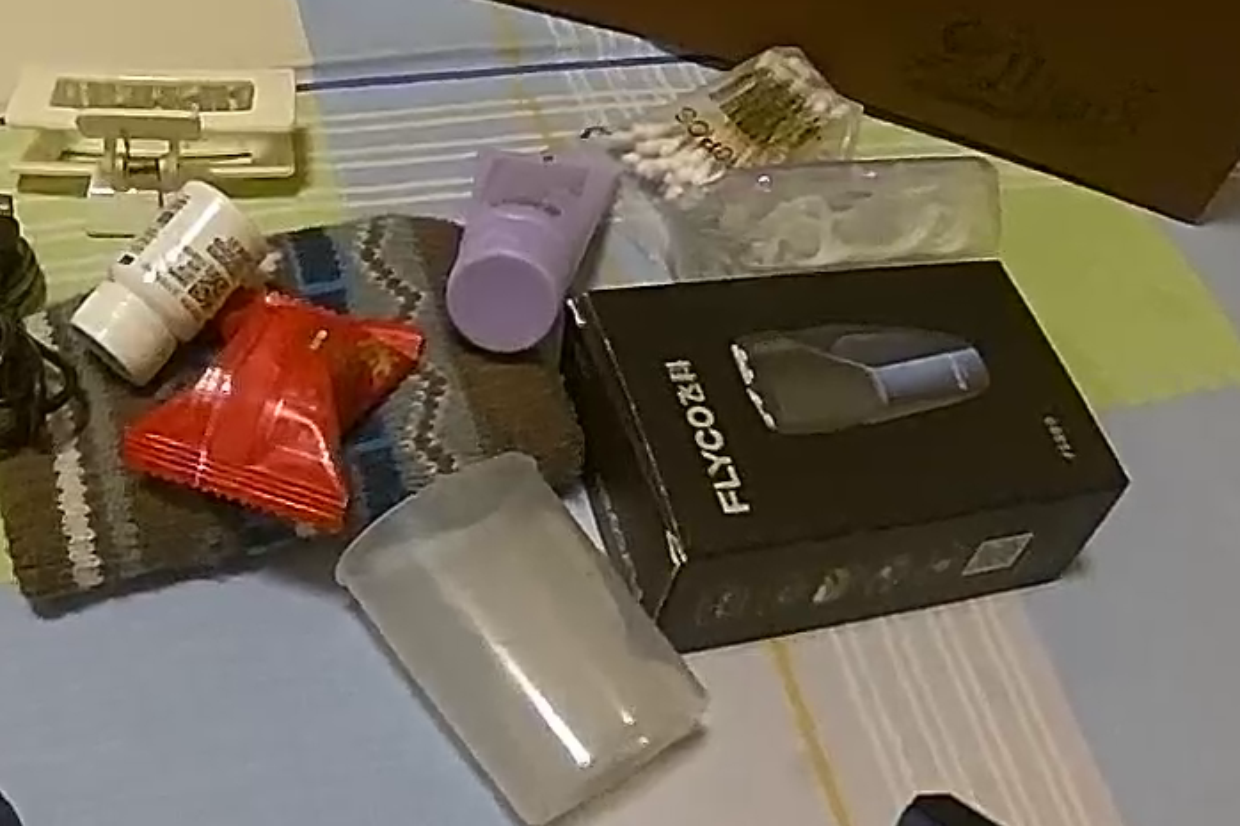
**Question:** Edge to edge, how wide is the black FLYCO box at (x=805, y=450) in inches? Use a full sentence.
**Answer:** Width-wise, the black FLYCO box at (x=805, y=450) comes in at 3.5 inches.

